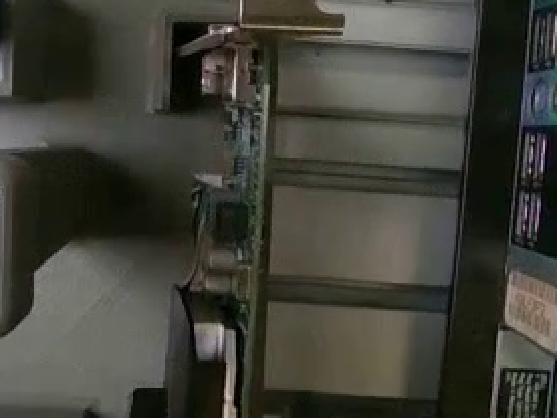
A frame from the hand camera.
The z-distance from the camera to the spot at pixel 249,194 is 19.4 centimeters.
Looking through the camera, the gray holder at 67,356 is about 26.1 centimeters away.
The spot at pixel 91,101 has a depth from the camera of 25.6 centimeters.
